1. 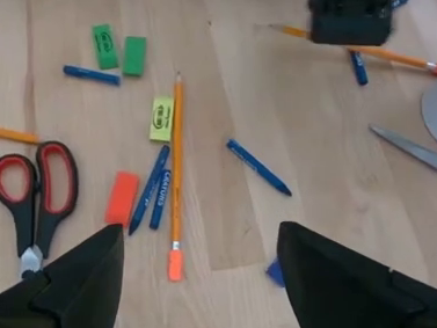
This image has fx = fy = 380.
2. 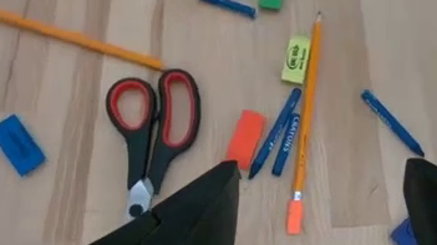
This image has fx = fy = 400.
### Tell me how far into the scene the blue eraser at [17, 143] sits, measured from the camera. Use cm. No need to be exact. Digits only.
33

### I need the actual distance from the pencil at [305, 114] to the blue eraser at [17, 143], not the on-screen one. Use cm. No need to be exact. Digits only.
23

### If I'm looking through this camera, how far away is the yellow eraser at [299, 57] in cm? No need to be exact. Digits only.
35

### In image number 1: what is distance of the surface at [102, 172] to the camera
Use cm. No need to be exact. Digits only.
33

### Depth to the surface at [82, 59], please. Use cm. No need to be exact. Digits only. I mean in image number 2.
36

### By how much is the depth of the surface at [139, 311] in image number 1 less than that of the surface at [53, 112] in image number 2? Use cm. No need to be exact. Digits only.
6

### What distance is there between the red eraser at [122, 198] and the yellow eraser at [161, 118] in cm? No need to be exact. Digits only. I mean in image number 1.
9

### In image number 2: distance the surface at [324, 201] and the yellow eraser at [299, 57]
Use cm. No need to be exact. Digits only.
13

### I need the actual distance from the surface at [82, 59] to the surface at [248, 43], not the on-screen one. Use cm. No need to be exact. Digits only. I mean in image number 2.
14

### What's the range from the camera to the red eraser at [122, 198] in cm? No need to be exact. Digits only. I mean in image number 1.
32

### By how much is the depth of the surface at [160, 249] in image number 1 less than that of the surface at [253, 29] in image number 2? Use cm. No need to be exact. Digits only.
5

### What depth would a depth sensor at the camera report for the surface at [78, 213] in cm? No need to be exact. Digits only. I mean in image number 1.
31

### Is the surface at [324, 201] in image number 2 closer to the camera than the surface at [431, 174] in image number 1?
yes

